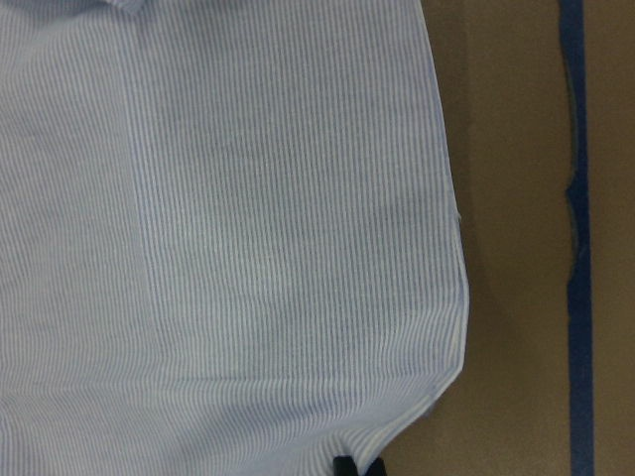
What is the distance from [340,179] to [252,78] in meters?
0.064

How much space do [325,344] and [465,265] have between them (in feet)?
0.248

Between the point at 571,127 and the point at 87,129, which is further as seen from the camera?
the point at 87,129

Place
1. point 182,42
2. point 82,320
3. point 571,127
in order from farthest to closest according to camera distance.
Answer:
point 82,320 → point 182,42 → point 571,127

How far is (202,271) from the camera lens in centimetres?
22.9

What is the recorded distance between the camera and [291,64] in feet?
0.700

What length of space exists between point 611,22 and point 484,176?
8.1 cm

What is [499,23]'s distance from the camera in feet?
0.654

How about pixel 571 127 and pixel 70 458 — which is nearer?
pixel 571 127

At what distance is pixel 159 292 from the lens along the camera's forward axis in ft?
0.760

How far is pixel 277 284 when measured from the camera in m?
0.225

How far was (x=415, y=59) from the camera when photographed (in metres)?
0.201

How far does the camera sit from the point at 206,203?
0.227 m

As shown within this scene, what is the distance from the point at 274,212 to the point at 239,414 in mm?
102

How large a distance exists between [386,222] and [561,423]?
0.122 meters

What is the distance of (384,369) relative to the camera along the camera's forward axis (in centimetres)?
21.7

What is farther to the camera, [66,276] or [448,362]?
[66,276]

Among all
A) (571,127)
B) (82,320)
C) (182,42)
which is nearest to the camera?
(571,127)

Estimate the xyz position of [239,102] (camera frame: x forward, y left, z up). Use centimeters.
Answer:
(22.0, 3.8, 6.4)

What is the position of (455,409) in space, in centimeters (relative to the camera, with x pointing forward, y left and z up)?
(21.7, -6.5, -8.2)

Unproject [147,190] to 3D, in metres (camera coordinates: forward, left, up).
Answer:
(0.229, 0.085, 0.023)

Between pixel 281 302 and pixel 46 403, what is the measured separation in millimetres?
145

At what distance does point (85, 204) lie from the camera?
0.236 metres
